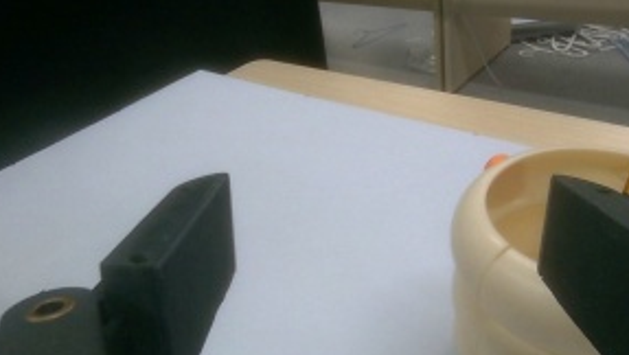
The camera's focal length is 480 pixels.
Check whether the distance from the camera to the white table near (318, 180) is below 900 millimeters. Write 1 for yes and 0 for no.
1
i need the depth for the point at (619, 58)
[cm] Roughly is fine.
~185 centimeters
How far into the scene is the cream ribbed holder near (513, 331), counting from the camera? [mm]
~167 millimeters
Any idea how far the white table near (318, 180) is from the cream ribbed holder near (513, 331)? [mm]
~238 millimeters
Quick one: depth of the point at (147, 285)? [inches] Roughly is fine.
~3 inches
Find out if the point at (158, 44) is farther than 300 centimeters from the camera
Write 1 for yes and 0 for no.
0
